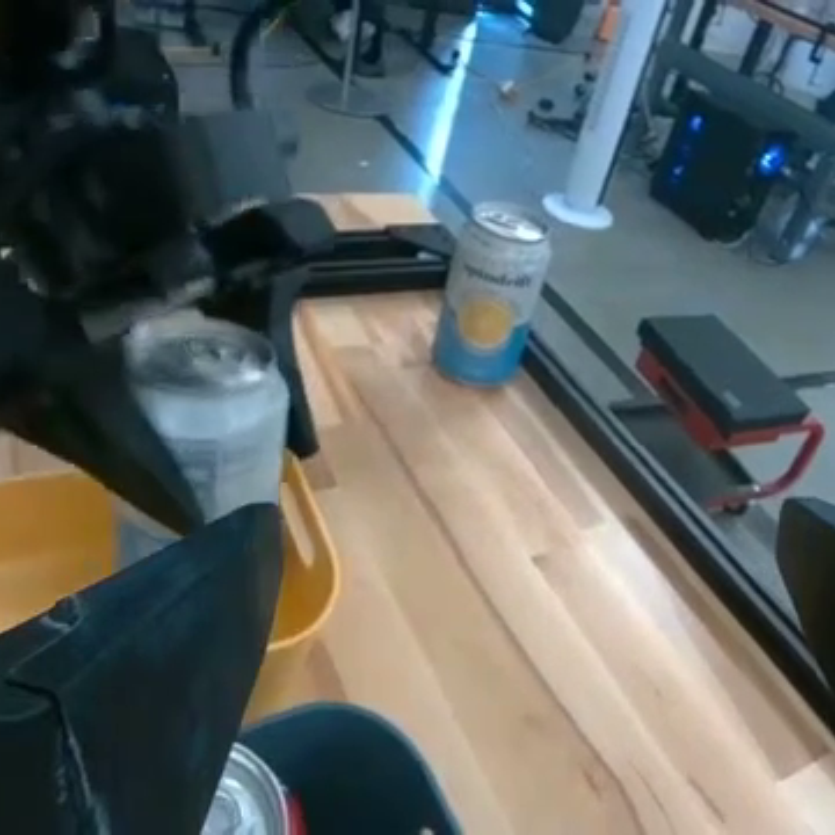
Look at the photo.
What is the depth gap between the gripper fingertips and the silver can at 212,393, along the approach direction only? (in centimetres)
15.7
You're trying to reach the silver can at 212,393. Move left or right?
left
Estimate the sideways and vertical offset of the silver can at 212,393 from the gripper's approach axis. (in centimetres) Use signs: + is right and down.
(-10.6, 3.1)
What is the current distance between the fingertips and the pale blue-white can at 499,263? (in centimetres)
40.2
